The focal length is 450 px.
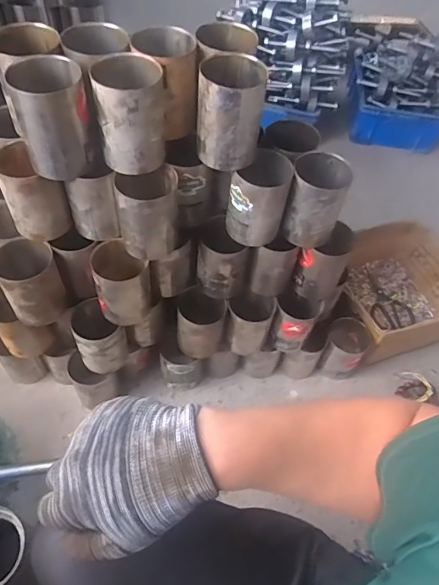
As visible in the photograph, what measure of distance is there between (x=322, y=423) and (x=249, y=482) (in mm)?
89

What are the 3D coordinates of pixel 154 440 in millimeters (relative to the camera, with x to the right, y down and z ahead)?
(-47, 106, 328)

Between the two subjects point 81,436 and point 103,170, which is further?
point 103,170

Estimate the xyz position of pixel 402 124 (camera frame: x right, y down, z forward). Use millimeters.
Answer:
(615, -566, 1529)

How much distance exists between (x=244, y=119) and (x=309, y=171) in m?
0.18

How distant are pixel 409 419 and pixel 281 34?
4.010ft

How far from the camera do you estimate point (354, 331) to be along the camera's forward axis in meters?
1.04

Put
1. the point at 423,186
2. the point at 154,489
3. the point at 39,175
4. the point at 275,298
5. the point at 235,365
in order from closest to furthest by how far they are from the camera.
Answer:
the point at 154,489 → the point at 39,175 → the point at 275,298 → the point at 235,365 → the point at 423,186

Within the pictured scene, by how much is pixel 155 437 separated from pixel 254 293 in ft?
1.83

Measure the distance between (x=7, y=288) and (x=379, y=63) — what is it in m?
1.41

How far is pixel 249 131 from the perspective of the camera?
0.65m

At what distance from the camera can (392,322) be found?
3.757ft

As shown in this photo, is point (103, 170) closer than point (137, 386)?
Yes

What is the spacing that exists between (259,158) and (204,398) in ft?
1.82

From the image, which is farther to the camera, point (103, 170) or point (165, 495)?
point (103, 170)

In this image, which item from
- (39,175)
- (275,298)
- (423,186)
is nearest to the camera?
(39,175)

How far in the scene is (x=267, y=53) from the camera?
1.37 meters

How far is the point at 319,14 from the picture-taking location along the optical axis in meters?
1.34

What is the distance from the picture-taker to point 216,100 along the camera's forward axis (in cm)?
59.4

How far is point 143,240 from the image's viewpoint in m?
0.70

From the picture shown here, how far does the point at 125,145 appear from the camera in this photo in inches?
24.42

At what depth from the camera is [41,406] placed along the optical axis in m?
0.97

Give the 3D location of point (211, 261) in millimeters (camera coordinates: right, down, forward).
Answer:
(-14, -54, 778)
